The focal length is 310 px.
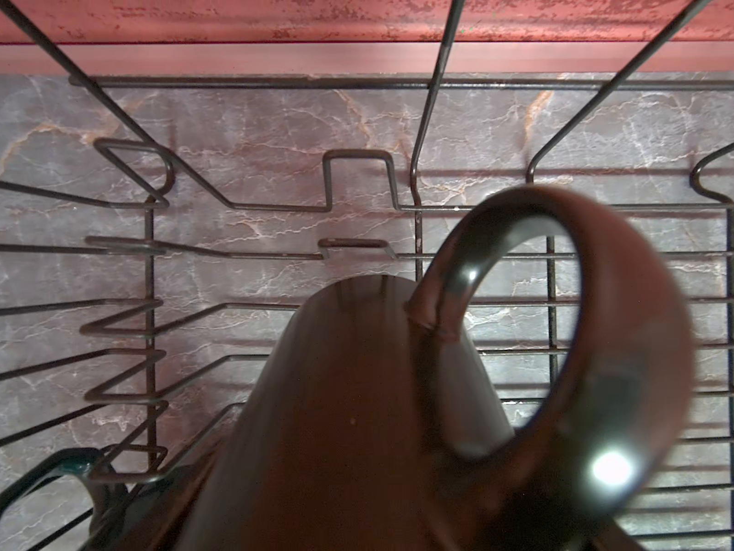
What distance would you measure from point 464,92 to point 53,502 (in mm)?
348

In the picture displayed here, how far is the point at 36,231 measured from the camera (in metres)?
0.190

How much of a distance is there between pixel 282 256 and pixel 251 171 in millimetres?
53

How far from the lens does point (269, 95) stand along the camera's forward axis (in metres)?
0.192

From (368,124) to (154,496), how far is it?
0.741 feet

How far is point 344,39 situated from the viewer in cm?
19.9

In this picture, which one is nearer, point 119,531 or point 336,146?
point 119,531

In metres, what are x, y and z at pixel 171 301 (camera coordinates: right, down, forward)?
(-0.120, 0.015, 0.191)

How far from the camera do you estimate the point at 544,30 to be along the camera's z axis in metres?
0.192

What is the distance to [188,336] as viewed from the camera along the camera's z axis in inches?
7.55

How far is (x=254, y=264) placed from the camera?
19.2 centimetres

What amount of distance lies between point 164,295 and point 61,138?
0.360 ft

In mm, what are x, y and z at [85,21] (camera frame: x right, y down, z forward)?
(-170, -143, 186)

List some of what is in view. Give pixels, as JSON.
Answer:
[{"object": "black mug", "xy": [352, 405]}]

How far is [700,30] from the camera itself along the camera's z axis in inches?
7.63

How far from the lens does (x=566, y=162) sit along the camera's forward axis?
19.7 centimetres

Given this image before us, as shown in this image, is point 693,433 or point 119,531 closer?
point 119,531
